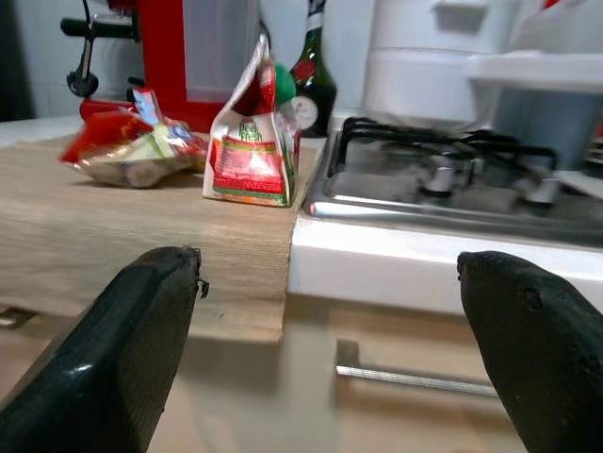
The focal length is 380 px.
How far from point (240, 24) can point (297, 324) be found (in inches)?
19.13

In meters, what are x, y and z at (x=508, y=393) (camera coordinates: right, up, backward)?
(0.044, -0.036, -0.081)

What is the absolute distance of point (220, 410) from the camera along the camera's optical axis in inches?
12.07

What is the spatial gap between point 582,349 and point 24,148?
0.486 m

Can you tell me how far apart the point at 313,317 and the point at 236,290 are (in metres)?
0.061

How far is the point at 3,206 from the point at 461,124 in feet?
1.626

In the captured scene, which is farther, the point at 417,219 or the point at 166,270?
the point at 417,219

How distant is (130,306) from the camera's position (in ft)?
0.216

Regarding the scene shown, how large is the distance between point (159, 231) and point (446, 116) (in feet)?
1.334

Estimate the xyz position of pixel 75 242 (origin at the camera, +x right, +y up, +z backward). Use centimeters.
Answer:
(-14.0, -1.0, -23.5)

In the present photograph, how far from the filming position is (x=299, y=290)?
237 millimetres

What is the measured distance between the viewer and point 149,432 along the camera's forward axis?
7.2cm

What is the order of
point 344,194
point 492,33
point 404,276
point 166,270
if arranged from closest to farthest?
point 166,270
point 404,276
point 344,194
point 492,33

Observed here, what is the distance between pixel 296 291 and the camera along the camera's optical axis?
9.35 inches

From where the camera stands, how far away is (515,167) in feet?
1.401

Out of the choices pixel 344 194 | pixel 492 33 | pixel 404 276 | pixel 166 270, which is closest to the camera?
pixel 166 270

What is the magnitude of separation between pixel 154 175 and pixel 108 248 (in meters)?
0.078

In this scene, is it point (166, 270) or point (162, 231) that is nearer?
point (166, 270)

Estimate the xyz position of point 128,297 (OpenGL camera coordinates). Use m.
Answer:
(-0.031, -0.013, -0.067)

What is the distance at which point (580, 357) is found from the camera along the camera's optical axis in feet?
0.198

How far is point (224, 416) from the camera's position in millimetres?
310

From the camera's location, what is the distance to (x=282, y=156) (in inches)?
10.81

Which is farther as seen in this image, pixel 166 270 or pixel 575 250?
pixel 575 250
